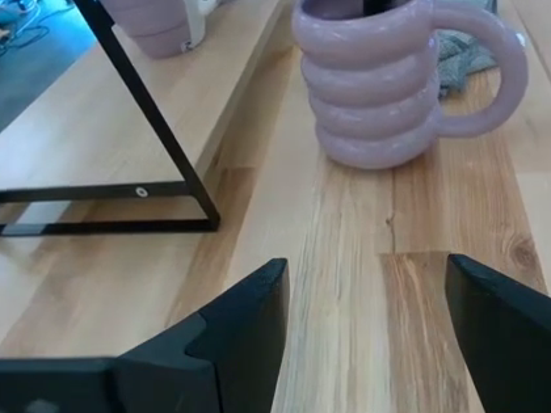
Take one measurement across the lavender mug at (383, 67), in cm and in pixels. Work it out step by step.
Real span ≈ 12.0 cm
Edges: (307, 85), (517, 36)
Span in the image = √((517 - 307)² + (85 - 36)²) = 216 px
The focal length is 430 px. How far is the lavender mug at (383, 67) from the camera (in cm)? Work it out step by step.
Distance from the camera = focal length × real span / span in the image = 430 × 12.0 / 216 = 23.9 cm
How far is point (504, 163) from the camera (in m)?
0.277
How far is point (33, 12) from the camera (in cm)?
350.1
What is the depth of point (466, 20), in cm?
22.3
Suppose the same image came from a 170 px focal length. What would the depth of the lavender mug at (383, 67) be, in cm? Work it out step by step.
Distance from the camera = focal length × real span / span in the image = 170 × 12.0 / 216 = 9.4 cm
